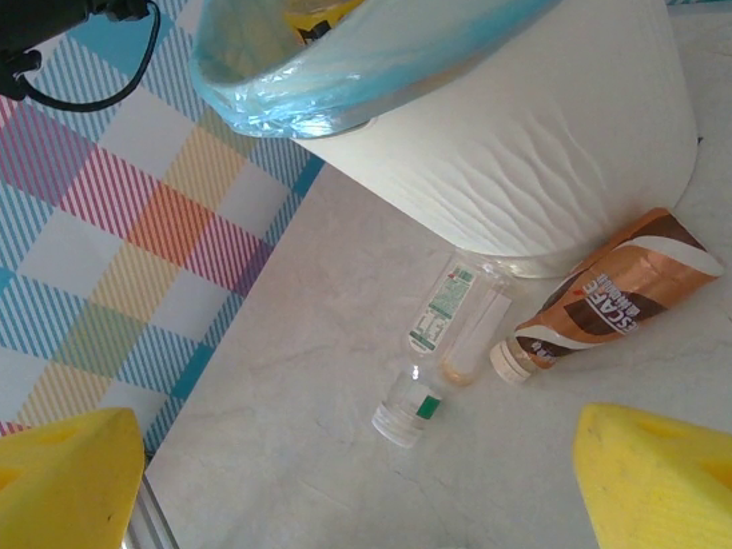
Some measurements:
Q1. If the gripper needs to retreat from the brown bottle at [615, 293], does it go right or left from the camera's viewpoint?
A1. left

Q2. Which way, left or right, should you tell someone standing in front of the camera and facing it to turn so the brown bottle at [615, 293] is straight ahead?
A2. left

